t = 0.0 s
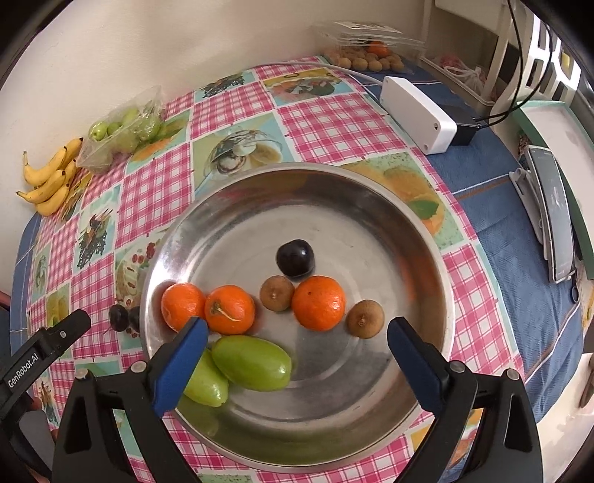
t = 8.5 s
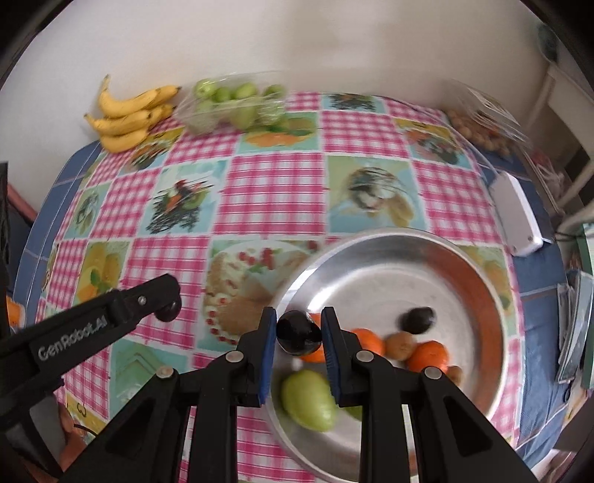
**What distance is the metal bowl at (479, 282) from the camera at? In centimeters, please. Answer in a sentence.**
From the viewpoint of this photo, the metal bowl at (479, 282) is 16.8 cm away.

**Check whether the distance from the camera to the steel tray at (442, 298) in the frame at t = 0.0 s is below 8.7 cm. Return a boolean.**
False

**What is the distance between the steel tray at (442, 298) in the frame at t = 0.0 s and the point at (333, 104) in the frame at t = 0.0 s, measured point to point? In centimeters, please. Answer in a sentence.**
Taking depth into account, the steel tray at (442, 298) in the frame at t = 0.0 s and the point at (333, 104) in the frame at t = 0.0 s are 26.7 cm apart.

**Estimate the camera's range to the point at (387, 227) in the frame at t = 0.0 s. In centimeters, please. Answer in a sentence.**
In camera coordinates, the point at (387, 227) in the frame at t = 0.0 s has a depth of 16.8 cm.

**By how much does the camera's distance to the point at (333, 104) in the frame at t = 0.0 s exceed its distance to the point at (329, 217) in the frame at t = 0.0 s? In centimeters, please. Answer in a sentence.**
The additional distance from the camera to the point at (333, 104) in the frame at t = 0.0 s, beyond the point at (329, 217) in the frame at t = 0.0 s, is 6.2 cm.

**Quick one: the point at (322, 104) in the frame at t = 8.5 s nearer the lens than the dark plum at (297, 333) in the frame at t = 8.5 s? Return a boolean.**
False

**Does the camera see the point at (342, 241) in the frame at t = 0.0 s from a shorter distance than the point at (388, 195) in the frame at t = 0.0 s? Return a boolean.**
False

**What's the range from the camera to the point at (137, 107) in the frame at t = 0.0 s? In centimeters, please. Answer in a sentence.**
The camera's distance to the point at (137, 107) in the frame at t = 0.0 s comes out to 29.4 cm.

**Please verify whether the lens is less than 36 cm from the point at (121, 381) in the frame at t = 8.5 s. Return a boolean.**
True

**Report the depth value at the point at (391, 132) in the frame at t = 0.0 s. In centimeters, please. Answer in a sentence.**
The point at (391, 132) in the frame at t = 0.0 s appears at a camera distance of 22.7 cm.

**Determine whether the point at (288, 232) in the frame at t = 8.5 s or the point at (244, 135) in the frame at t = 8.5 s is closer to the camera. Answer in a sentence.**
Depth-wise, of the point at (288, 232) in the frame at t = 8.5 s and the point at (244, 135) in the frame at t = 8.5 s, the nearer is the point at (288, 232) in the frame at t = 8.5 s.

